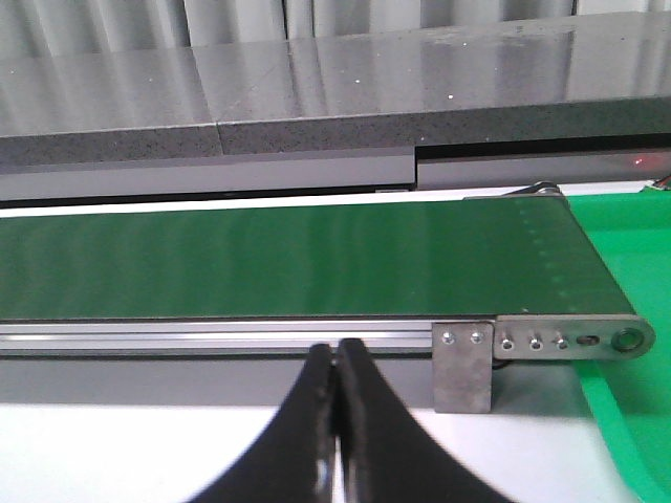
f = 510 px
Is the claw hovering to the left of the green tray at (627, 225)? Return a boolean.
true
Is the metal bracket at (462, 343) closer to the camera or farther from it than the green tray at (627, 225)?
closer
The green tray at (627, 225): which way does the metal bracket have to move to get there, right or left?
right
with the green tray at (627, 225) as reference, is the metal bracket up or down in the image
down
